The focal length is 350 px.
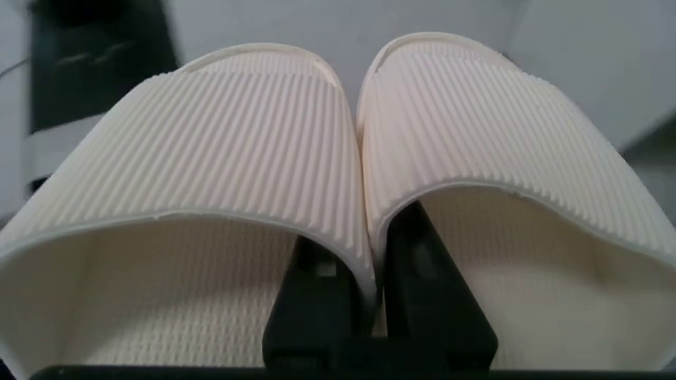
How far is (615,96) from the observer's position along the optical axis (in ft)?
1.308

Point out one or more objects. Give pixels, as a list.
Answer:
- cream slippers (316, 137)

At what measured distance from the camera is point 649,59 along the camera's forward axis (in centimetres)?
35.6

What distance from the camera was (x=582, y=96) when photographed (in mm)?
439
